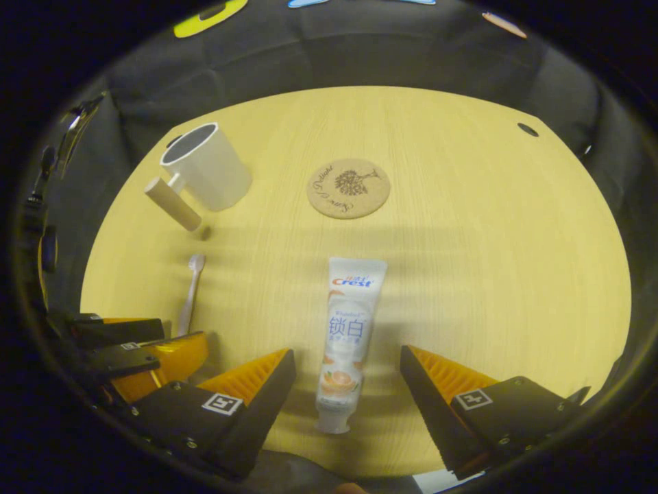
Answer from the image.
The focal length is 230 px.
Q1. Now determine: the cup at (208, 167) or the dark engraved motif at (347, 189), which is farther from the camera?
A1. Farther: the dark engraved motif

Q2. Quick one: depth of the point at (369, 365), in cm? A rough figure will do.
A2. Its depth is about 15 cm.

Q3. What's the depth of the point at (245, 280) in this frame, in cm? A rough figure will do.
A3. Depth: 20 cm.

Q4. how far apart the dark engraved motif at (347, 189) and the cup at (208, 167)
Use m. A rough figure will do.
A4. Somewhere around 0.15 m.

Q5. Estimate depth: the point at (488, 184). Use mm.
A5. It's 205 mm away.

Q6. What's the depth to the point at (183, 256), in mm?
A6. Roughly 225 mm.

